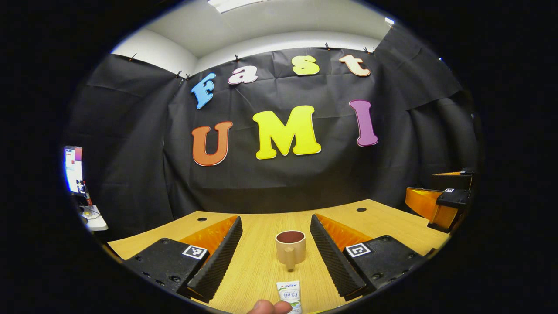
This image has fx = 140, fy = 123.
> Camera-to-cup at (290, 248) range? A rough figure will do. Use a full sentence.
In this image, the depth of the cup at (290, 248) is roughly 25cm.
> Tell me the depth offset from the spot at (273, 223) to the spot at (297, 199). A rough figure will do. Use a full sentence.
The camera's distance to the spot at (297, 199) is greater than its distance to the spot at (273, 223) by 14cm.
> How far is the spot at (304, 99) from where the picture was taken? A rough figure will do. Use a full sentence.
Measured from the camera, the spot at (304, 99) is 72cm away.
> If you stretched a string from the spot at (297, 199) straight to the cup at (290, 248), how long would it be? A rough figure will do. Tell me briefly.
Straight-line distance, the spot at (297, 199) to the cup at (290, 248): 45cm.
